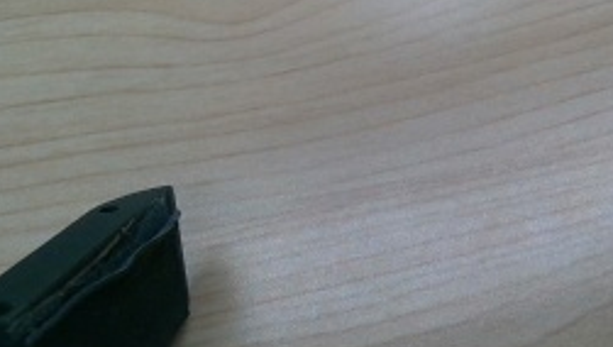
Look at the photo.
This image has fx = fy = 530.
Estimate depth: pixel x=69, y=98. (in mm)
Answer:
128 mm.
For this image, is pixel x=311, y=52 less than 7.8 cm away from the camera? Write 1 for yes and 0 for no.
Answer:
0
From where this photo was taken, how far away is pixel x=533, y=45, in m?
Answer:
0.117 m.
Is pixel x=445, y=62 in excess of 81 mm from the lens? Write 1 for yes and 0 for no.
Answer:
1
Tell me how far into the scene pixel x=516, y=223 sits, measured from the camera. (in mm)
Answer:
100 mm.
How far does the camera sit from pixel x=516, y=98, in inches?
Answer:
4.4 in.
